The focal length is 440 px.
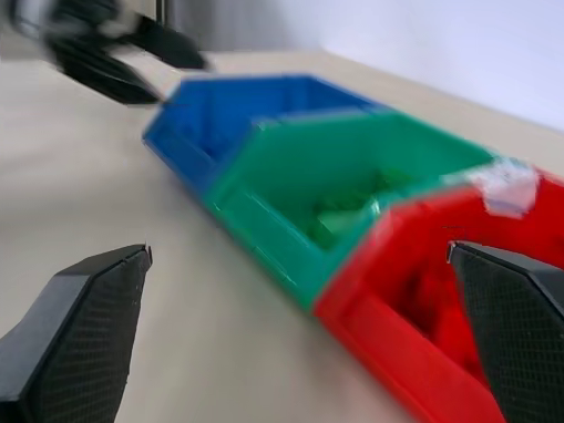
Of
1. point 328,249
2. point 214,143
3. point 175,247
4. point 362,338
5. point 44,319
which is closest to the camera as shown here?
point 44,319

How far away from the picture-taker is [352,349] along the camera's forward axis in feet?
0.670

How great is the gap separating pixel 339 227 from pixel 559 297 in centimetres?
17.8

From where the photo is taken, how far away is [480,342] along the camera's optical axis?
0.288ft

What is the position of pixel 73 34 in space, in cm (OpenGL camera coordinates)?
(-15.0, 12.7, -31.6)

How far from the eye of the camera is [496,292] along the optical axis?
0.082 m

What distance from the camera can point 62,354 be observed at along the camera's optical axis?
0.200ft

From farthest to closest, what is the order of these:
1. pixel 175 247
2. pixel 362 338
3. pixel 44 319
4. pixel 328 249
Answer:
1. pixel 175 247
2. pixel 328 249
3. pixel 362 338
4. pixel 44 319

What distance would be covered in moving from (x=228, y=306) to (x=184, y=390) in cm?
6.0

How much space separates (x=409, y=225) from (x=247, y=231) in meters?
0.099

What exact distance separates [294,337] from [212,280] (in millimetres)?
65

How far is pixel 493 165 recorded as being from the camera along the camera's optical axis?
27.9cm

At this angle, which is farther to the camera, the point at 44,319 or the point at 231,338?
the point at 231,338

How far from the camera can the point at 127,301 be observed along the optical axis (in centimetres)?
8.6

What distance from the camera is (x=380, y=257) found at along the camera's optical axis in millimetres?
212

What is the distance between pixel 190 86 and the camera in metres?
0.374

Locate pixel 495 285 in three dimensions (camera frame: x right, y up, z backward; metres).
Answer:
(0.040, -0.014, -0.082)

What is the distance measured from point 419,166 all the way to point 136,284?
0.972 feet

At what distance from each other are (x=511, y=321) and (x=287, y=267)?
0.553 ft

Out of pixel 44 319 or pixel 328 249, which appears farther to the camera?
pixel 328 249

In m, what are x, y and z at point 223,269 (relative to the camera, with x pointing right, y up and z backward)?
(-0.038, -0.037, -0.280)

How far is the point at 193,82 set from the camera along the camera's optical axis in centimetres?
37.4

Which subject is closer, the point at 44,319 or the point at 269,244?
the point at 44,319
